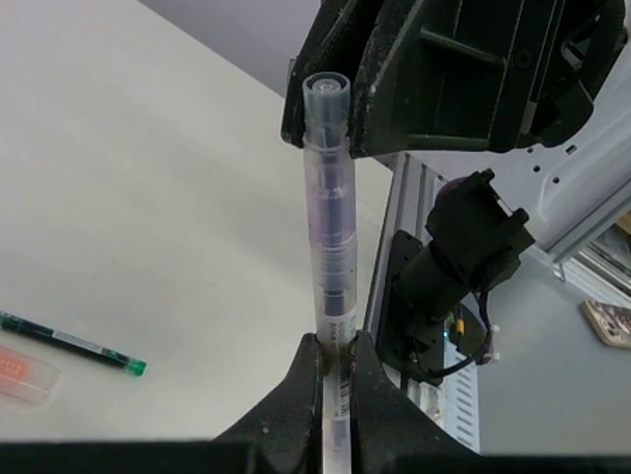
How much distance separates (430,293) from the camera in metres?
0.519

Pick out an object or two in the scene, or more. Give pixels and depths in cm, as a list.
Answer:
- dark green pen (47, 341): 33.7 cm

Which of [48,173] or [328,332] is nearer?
[328,332]

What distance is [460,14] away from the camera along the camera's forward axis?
0.499ft

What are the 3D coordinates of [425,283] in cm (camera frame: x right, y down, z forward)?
(10.5, 4.5, 52.0)

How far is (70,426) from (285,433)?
278mm

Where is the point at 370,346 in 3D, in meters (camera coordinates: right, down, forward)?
(0.013, 0.026, 0.129)

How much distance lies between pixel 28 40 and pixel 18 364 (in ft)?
1.133

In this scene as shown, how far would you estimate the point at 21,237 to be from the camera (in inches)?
15.03

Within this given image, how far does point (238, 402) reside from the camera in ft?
1.241

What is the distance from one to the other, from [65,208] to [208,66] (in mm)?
320

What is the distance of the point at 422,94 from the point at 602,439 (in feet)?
1.942

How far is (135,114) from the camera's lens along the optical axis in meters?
0.539

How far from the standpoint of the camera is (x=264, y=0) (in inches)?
28.49

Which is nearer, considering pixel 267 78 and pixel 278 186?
pixel 278 186

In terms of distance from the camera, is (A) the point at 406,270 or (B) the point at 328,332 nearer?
(B) the point at 328,332

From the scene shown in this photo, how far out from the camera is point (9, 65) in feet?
1.616

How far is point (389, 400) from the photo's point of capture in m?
0.095
